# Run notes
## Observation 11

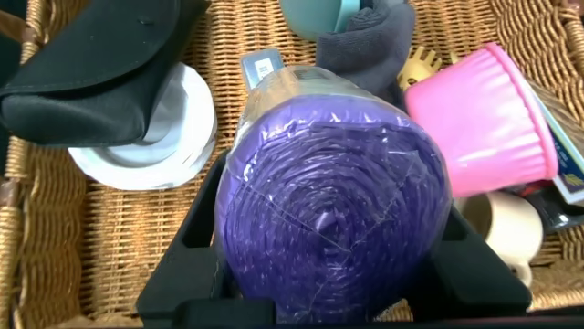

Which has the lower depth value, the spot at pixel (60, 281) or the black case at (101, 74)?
the black case at (101, 74)
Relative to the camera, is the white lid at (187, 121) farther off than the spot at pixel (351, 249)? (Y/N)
Y
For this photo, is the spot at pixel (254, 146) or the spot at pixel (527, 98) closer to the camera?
the spot at pixel (254, 146)
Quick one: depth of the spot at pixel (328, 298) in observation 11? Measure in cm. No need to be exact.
7cm
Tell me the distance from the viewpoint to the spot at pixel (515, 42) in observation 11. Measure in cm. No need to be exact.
26cm
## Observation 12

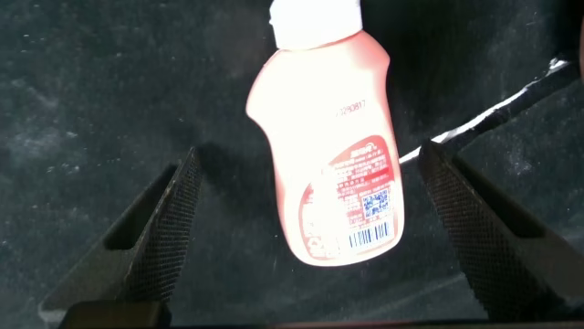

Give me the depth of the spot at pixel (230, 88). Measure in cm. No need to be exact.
11cm
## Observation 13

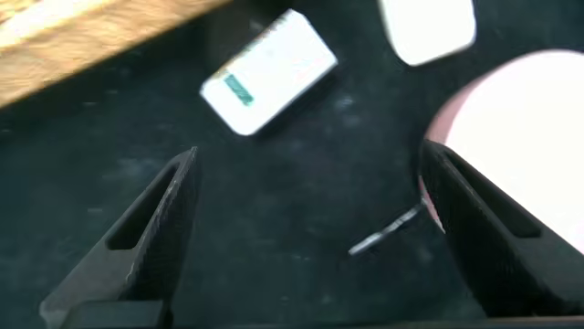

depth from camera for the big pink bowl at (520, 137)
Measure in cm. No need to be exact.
19cm
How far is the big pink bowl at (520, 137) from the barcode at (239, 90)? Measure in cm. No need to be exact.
18cm
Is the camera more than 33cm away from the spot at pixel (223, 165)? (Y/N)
N
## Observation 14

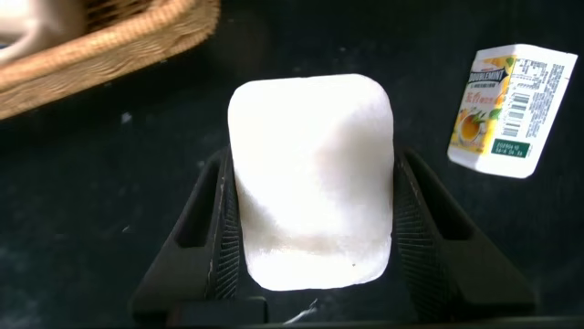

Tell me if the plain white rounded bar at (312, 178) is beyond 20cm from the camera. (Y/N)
N
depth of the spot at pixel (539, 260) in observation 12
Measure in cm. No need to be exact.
7cm
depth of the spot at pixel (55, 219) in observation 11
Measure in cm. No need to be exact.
19cm
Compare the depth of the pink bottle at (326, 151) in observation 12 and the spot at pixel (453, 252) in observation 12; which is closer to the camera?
the pink bottle at (326, 151) in observation 12
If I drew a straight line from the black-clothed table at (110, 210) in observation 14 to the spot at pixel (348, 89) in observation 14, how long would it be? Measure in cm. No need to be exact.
19cm
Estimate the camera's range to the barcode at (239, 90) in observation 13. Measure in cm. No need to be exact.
19cm
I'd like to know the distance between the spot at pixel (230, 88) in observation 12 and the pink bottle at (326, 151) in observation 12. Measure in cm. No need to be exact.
5cm
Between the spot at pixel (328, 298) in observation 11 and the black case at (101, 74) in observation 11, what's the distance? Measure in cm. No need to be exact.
17cm
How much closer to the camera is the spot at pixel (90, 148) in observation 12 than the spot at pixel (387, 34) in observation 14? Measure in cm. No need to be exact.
8cm
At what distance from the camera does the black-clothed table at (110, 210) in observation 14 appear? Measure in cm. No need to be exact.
20cm
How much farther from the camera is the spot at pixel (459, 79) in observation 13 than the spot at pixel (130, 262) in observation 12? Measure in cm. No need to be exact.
18cm
